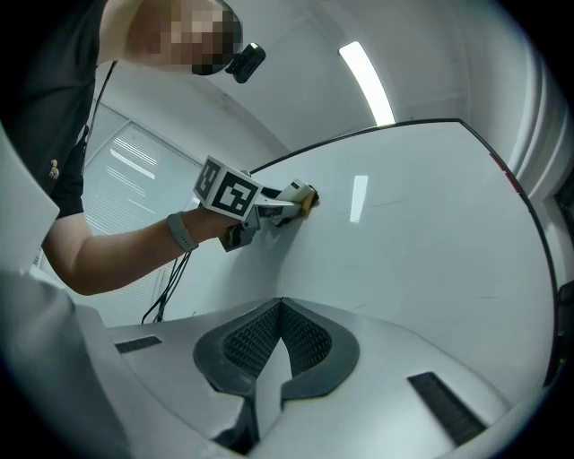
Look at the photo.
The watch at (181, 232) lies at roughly nineteen centimetres from the camera.
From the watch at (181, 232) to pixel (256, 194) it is thirteen centimetres.
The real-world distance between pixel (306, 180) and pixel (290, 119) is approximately one hundred eighty-three centimetres.
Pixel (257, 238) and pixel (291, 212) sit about eleven centimetres from each other.
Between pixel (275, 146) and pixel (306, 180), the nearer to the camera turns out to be pixel (306, 180).
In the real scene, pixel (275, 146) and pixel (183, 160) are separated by one hundred forty-two centimetres, point to point.
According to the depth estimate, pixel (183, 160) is one hundred seven centimetres from the camera.
